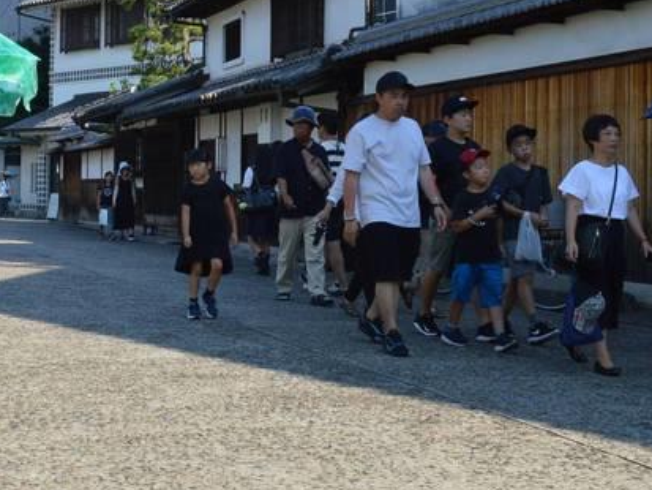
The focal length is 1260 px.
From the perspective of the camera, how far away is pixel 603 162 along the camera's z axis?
8144mm

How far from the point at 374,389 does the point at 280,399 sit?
2.11 feet

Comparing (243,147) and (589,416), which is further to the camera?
(243,147)

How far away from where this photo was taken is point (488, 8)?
14.4 metres

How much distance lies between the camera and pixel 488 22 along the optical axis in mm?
13832

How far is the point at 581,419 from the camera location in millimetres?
6477

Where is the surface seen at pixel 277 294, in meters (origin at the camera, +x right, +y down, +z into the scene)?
(-0.50, 0.50, 12.84)

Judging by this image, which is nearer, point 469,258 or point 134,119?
point 469,258

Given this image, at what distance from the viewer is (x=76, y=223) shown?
38356mm

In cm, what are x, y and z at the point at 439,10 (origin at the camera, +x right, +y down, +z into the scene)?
(152, -316, 1709)

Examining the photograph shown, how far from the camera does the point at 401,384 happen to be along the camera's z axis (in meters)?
7.32

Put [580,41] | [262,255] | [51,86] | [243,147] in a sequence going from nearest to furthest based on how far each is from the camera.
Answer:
[580,41]
[262,255]
[243,147]
[51,86]

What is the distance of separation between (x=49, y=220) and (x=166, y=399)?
115 ft

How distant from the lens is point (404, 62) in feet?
54.9

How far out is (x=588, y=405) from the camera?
6.90 m

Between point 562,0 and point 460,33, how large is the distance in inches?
85.2

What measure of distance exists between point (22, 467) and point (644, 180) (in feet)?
27.8

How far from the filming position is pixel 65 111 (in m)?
40.8

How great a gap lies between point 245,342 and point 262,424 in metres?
3.01

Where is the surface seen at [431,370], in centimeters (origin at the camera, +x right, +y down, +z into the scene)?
(63, 76, 790)

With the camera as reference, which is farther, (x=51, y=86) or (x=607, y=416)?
(x=51, y=86)

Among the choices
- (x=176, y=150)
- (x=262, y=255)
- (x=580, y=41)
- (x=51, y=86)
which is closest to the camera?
(x=580, y=41)

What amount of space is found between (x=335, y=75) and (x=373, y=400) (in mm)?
11938
